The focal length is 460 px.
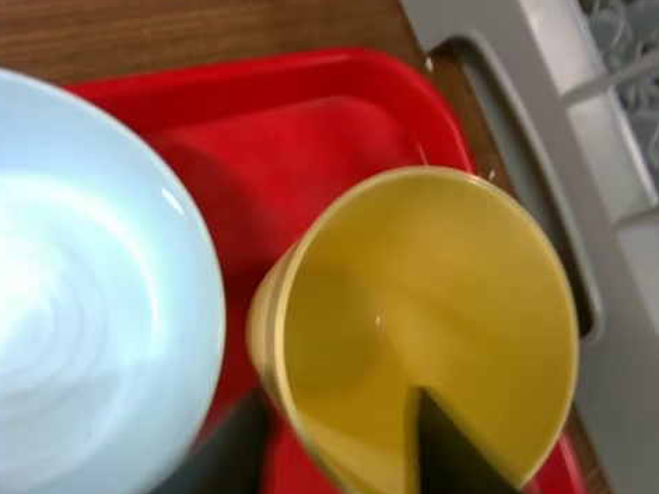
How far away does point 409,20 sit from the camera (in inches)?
8.31

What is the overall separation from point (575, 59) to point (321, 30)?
0.102 m

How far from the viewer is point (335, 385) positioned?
164 mm

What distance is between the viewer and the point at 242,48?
0.182 metres

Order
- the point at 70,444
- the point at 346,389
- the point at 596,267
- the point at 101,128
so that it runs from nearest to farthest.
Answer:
the point at 101,128, the point at 70,444, the point at 346,389, the point at 596,267

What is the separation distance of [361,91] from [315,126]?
0.027m

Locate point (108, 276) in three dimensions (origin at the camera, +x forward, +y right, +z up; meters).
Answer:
(0.149, -0.072, -0.010)

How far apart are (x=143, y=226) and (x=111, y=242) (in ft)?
0.062

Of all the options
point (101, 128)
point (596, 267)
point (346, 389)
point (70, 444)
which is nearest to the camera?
point (101, 128)

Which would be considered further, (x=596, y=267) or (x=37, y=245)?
(x=596, y=267)

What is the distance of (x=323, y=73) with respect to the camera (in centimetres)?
18.2

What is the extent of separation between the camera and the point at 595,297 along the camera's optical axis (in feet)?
0.617

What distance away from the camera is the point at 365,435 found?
132mm

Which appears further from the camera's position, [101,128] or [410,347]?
[410,347]

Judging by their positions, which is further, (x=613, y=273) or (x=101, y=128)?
(x=613, y=273)

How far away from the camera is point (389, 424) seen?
0.135 m

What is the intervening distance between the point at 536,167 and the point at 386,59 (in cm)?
7.9

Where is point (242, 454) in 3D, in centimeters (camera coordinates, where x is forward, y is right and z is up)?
(7.6, -1.4, -3.5)

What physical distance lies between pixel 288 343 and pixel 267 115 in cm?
8.9

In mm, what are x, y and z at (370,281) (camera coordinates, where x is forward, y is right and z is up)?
(168, 15, -13)

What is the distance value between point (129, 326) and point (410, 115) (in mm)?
140

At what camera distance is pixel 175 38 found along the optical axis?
0.566 feet

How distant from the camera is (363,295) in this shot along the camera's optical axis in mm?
170
